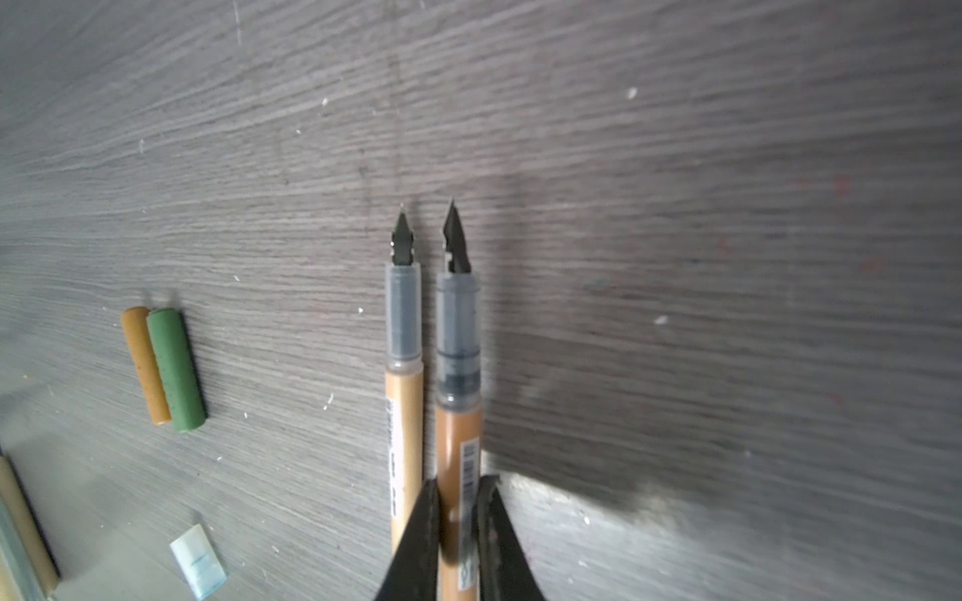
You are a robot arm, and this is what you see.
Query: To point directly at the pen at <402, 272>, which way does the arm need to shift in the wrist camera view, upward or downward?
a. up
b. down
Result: a
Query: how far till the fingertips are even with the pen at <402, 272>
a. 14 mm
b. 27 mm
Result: b
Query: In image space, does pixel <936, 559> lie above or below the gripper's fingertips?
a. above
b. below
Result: b
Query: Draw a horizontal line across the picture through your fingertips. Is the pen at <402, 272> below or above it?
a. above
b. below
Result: a
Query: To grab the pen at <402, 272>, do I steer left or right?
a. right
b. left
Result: b
